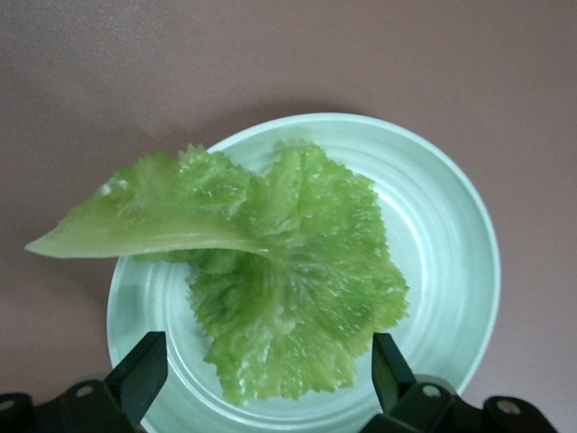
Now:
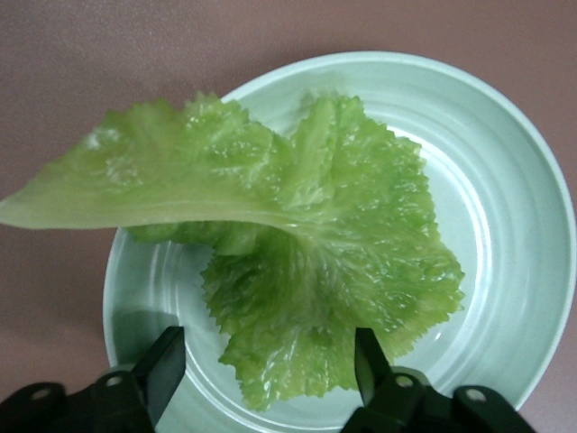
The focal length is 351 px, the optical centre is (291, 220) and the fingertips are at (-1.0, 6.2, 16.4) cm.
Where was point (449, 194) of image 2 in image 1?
[399, 221]
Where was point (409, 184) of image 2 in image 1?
[365, 213]
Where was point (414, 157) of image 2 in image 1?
[368, 191]
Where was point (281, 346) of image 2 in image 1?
[254, 350]
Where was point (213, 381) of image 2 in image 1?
[197, 377]
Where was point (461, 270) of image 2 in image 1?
[406, 284]
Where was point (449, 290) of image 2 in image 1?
[396, 300]
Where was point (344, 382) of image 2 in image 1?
[317, 386]
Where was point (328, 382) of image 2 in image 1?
[302, 386]
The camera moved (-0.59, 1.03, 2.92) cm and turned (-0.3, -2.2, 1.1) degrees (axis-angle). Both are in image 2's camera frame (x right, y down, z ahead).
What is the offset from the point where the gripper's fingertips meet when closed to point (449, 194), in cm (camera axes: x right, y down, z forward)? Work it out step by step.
Same point in image 1: (399, 221)
Lens distortion: small
Without the rotation = (399, 221) rotated by (0.3, 2.2, -1.1) degrees = (414, 217)
Parallax in x = 414 − 449 = -35 px
Pixels from centre = 414 − 291 = 123 px
Depth = (focal length × move right − pixels from centre × move ahead) / parallax = (351 × (-0.59) − 123 × 2.92) / (-35) = (-207.09 − 359.16) / (-35) = -566.25 / (-35) = 16.2 cm
Right of the camera = (x − centre x) × depth / focal length = (449 − 291) × 16.2 / 351 = 7.3 cm
Down from the camera = (y − centre y) × depth / focal length = (194 − 220) × 16.2 / 351 = -1.2 cm
Offset = (right, down, depth) − fingertips = (7.3, -1.2, 16.2) − (-1.0, 6.2, 16.4) = (8.3, -7.4, -0.2) cm
Between the fingers? no
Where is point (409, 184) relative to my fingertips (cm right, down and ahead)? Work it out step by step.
Same point in image 1: (365, 213)
Lens distortion: small
Without the rotation = (365, 213) rotated by (0.3, 2.2, -1.1) degrees = (379, 210)
Parallax in x = 379 − 409 = -30 px
Pixels from centre = 379 − 291 = 88 px
Depth = (focal length × move right − pixels from centre × move ahead) / parallax = (351 × (-0.59) − 88 × 2.92) / (-30) = (-207.09 − 256.96) / (-30) = -464.05 / (-30) = 15.5 cm
Right of the camera = (x − centre x) × depth / focal length = (409 − 291) × 15.5 / 351 = 5.2 cm
Down from the camera = (y − centre y) × depth / focal length = (184 − 220) × 15.5 / 351 = -1.6 cm
Offset = (right, down, depth) − fingertips = (5.2, -1.6, 15.5) − (-1.0, 6.2, 16.4) = (6.2, -7.8, -0.9) cm
Between the fingers? no
